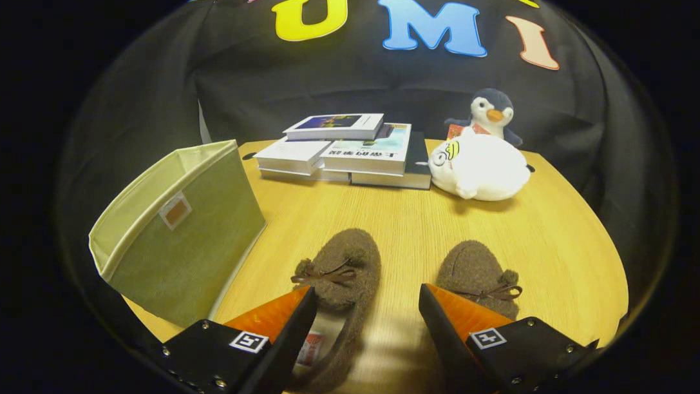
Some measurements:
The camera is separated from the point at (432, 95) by 23.2 inches.
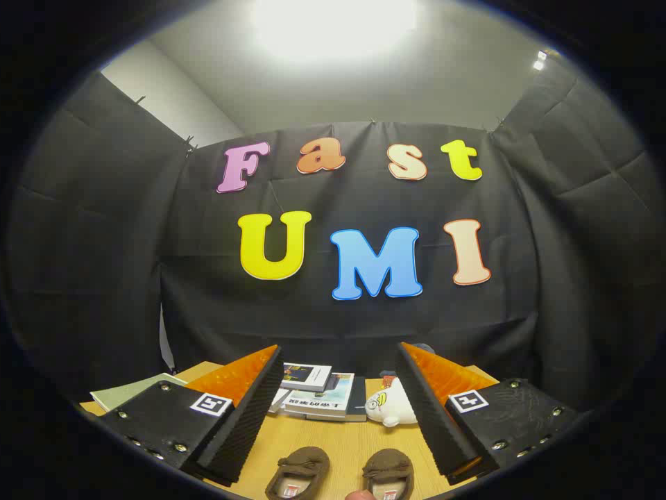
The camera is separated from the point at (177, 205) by 39.7 inches.
